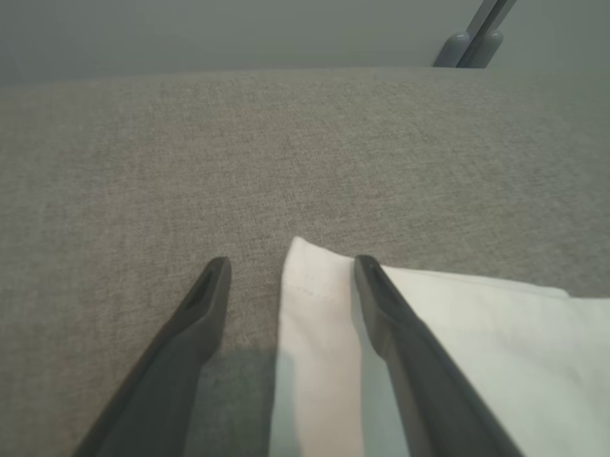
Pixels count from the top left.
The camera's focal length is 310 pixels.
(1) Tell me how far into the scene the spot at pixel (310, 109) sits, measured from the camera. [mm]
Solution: The spot at pixel (310, 109) sits about 148 millimeters away.
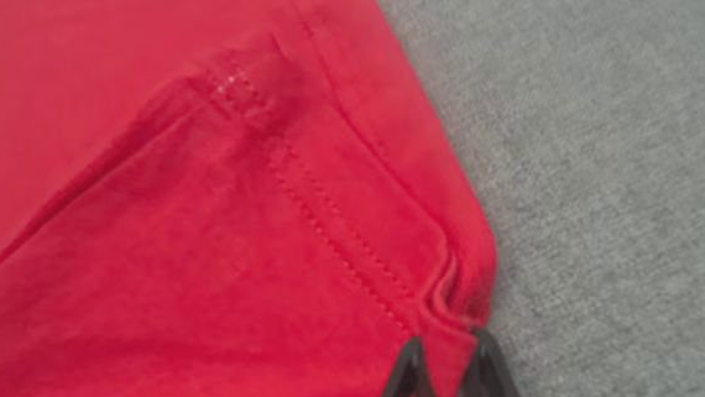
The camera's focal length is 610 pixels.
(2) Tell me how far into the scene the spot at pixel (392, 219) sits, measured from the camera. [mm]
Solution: The spot at pixel (392, 219) sits about 114 millimeters away.
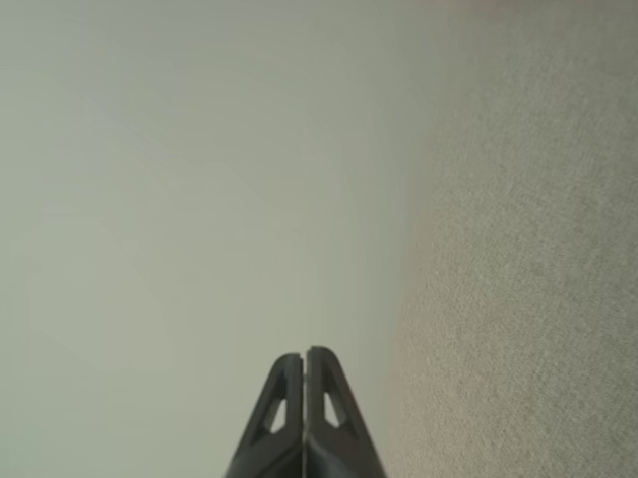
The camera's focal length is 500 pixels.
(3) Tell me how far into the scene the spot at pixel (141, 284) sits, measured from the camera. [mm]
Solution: The spot at pixel (141, 284) sits about 808 millimeters away.
